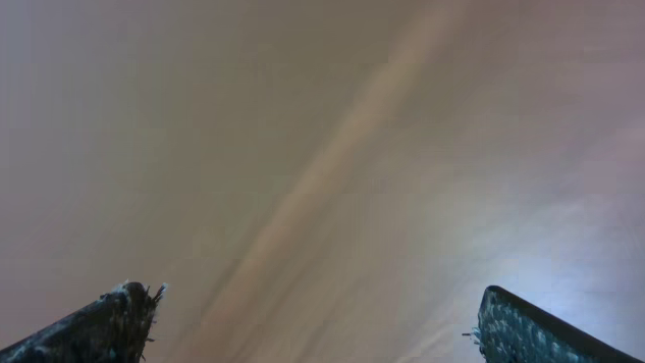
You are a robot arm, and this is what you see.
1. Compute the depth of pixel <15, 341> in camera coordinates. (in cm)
~61.5 cm.
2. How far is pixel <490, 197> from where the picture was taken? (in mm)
~396 mm.
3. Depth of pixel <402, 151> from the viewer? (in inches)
~19.8 in.
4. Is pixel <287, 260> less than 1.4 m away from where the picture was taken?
Yes.
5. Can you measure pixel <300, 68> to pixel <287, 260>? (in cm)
~34.3 cm.
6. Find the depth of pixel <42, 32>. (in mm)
~376 mm.
